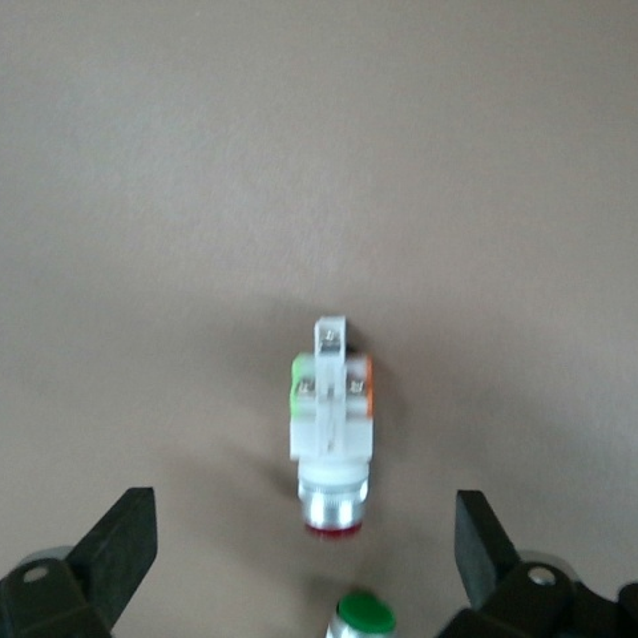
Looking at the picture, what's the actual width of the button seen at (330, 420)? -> 31 millimetres
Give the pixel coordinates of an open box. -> I can't see the open box here.
